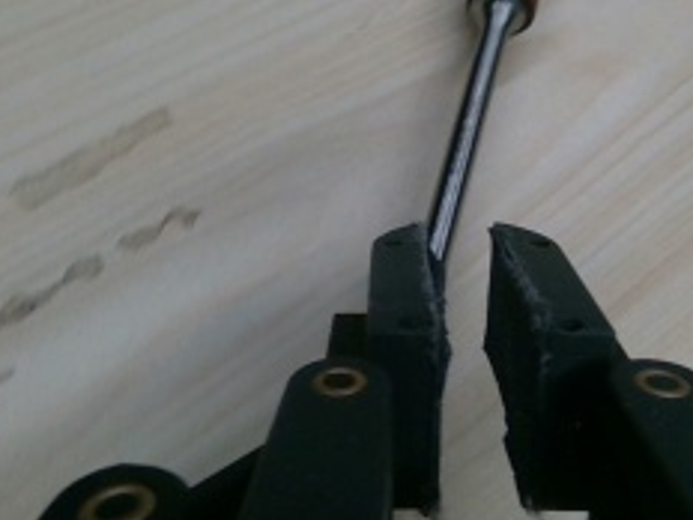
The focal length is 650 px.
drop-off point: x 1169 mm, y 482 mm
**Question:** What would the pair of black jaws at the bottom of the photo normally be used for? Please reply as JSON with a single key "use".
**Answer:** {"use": "gripping and holding objects"}

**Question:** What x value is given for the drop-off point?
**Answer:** 1169 mm

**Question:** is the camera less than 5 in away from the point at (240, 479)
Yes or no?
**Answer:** yes

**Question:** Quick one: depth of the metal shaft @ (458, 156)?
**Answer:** The depth is 5.5 in.

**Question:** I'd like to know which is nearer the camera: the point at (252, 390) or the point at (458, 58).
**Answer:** Closer: the point at (252, 390)

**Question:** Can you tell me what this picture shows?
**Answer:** A black two-fingered gripper is open over a pale wood-grain surface, with a thin shiny metal rod lying by its left finger.

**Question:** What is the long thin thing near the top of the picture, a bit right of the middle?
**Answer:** A shiny metal rod

